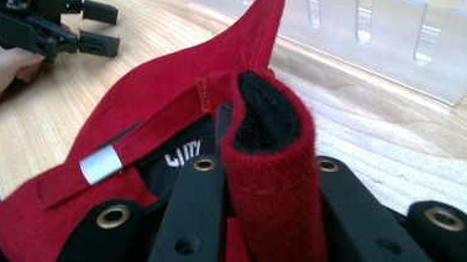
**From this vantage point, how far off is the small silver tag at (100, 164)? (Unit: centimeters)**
roughly 19.0 centimeters

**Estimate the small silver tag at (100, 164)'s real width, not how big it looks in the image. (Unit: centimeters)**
roughly 2.7 centimeters

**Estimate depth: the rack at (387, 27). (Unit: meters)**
roughly 0.166 meters

